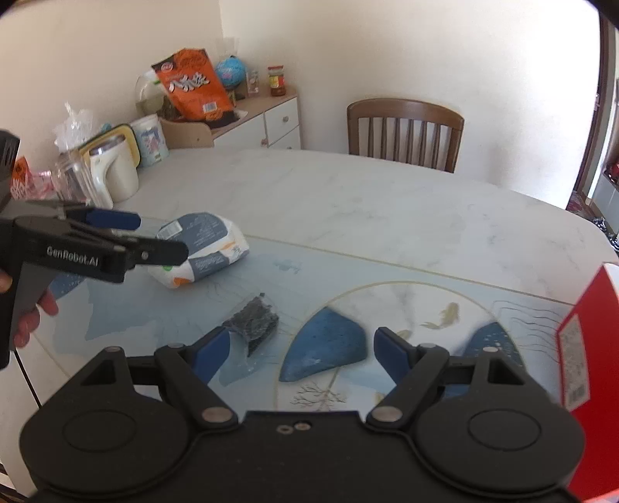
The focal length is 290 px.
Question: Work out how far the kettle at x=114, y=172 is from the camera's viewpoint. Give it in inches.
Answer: 19.1

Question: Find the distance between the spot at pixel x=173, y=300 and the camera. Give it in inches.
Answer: 12.6

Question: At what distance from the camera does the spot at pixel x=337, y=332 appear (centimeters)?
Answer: 27.5

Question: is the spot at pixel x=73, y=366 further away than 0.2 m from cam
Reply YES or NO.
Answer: YES.

